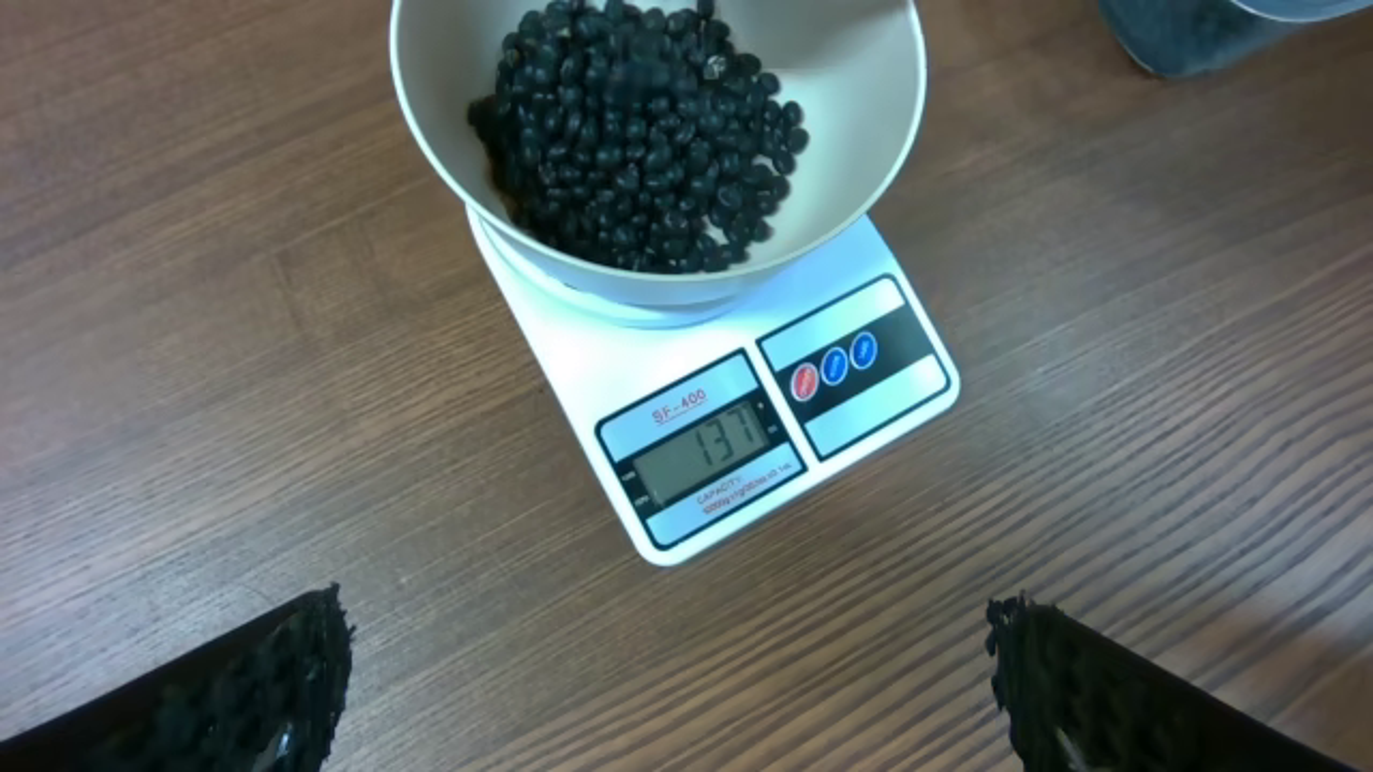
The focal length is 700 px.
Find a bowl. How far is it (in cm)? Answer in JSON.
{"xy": [842, 46], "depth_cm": 26.2}
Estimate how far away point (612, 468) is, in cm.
26.6
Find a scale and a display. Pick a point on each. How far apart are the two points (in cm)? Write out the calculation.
Scale: at (732, 397), depth ≈ 27.6 cm
Display: at (726, 438), depth ≈ 27.3 cm
Gap across the image ≈ 1.6 cm
Depth gap = 27.6 - 27.3 = 0.3 cm
Total distance = √(gap across the image² + depth gap²) = √(1.6² + 0.3²) = 1.6 cm
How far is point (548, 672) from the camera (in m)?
0.265
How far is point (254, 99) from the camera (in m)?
0.310
